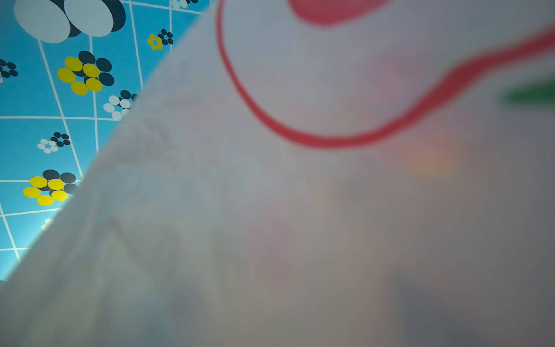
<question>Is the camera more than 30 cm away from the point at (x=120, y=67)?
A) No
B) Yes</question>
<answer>B)</answer>
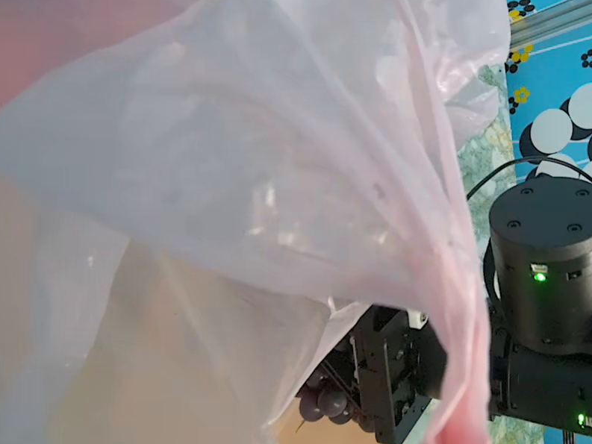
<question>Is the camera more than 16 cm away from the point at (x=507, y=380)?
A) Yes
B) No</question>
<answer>A)</answer>
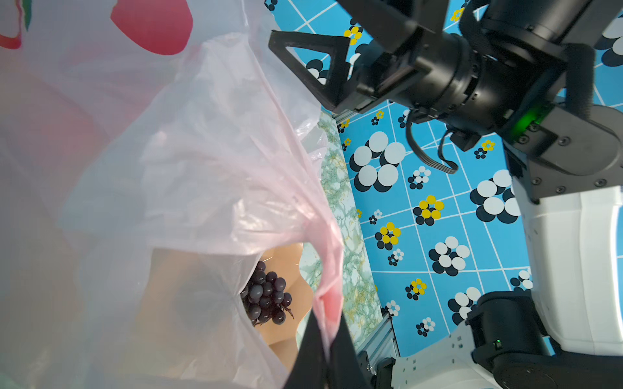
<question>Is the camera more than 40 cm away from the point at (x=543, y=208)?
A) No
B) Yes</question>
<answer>A)</answer>
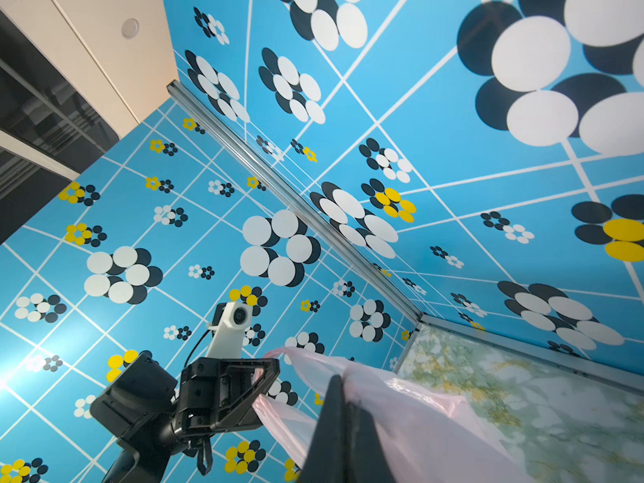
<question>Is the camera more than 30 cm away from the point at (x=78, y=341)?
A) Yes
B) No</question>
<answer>A)</answer>
